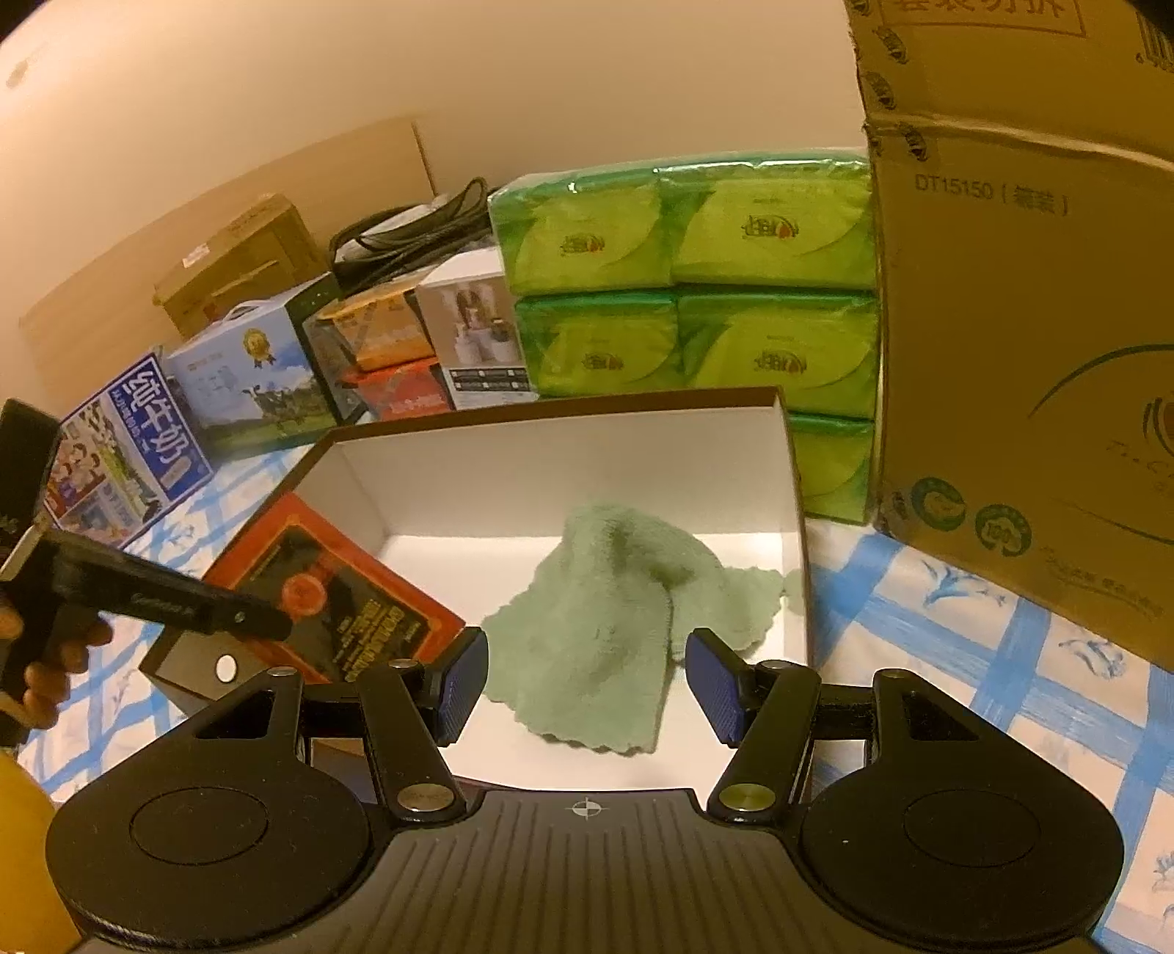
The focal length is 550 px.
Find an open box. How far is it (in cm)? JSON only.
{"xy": [557, 455], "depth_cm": 36.6}
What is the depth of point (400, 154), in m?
1.370
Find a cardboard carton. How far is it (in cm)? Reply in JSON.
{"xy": [1027, 367], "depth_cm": 19.9}
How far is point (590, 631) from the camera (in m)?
0.289
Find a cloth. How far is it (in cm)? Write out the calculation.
Position in the image: (616, 630)
Opposite edges: (537, 735), (697, 539)
Size in pixels = √((697 − 537)² + (735 − 539)²) = 253 px
Actual size ≈ 14.0 cm
Distance from the camera = focal length × actual size ÷ size in pixels = 550 × 14.0 ÷ 253 = 30.4 cm
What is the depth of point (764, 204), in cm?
27.1
